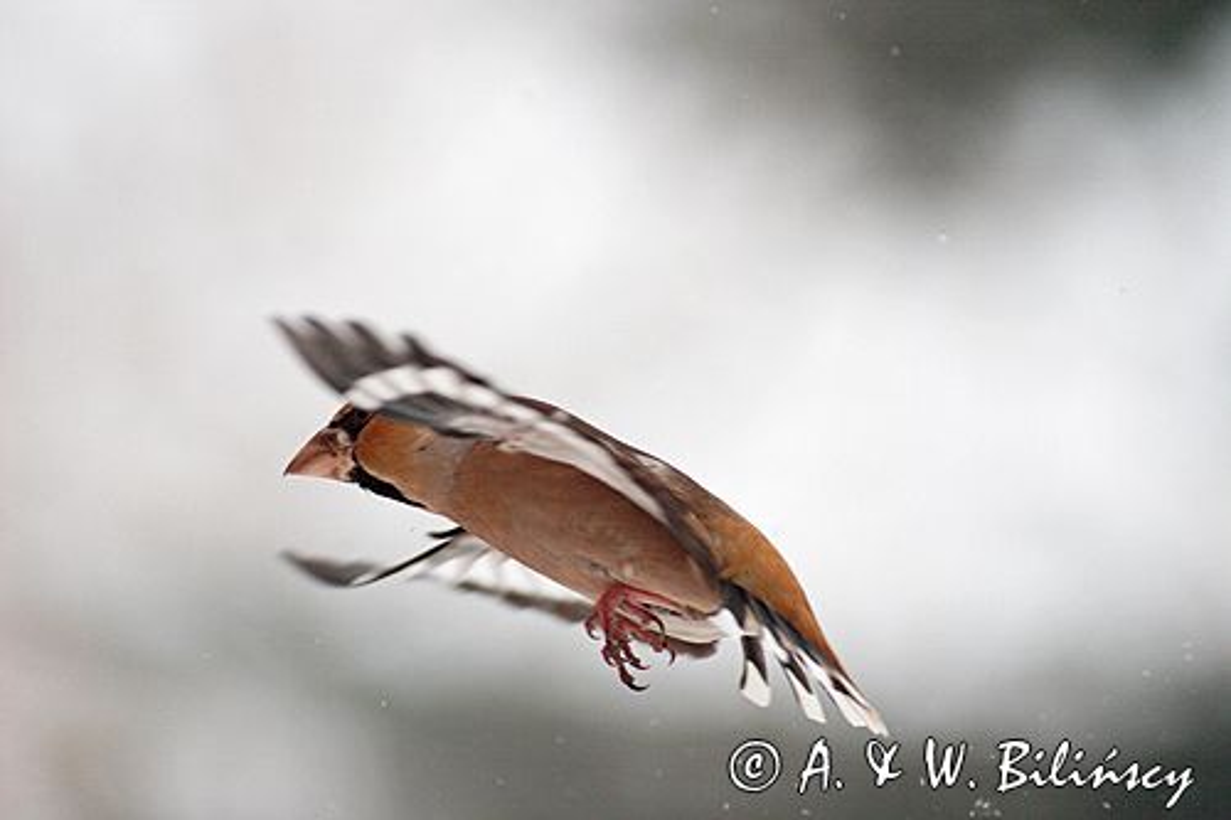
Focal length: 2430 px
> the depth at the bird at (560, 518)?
That's 0.629 metres.
